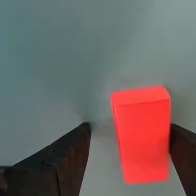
**Question:** Measured side to side, is the red block seen at (140, 133) larger than 50 mm? (yes/no)
**Answer:** no

**Question:** How far is the red block seen at (140, 133) from where the picture was taken?
**Answer:** 92 mm

